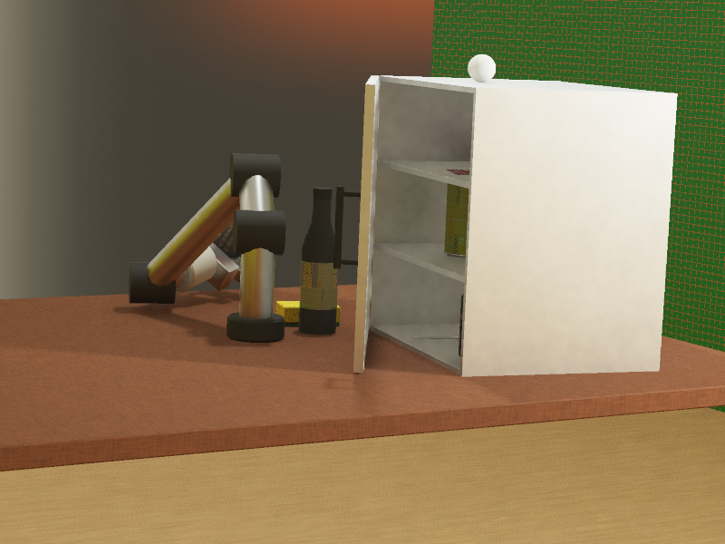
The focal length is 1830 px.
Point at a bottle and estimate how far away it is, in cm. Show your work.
Position in the image: (319, 270)
Opposite edges: (317, 334), (322, 188)
Size in pixels = √((322 - 317)² + (334 - 188)²) = 146 px
Physical size ≈ 23.1 cm
Depth = focal length · physical size / size in pixels = 1830 · 23.1 / 146 = 289.5 cm
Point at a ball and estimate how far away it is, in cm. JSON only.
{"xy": [481, 68], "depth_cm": 277.9}
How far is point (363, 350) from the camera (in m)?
2.587
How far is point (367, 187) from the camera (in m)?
2.555
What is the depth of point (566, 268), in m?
2.642
